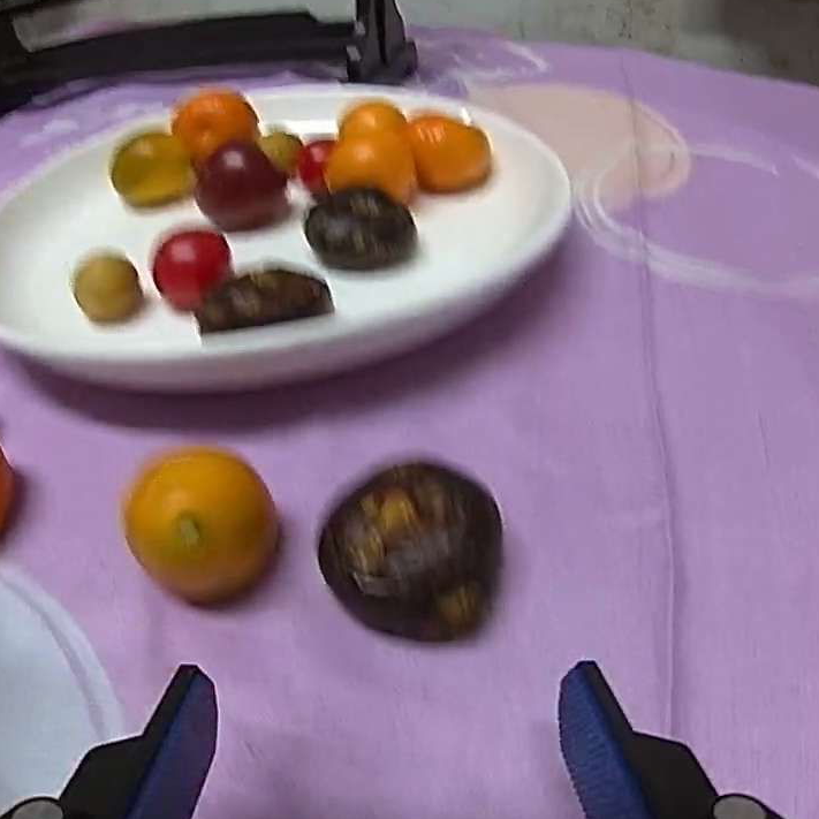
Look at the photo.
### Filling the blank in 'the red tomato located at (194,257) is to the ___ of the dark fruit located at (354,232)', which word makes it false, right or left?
right

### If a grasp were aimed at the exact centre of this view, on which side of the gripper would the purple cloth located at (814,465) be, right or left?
right

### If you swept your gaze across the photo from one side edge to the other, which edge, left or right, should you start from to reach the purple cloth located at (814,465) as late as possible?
left

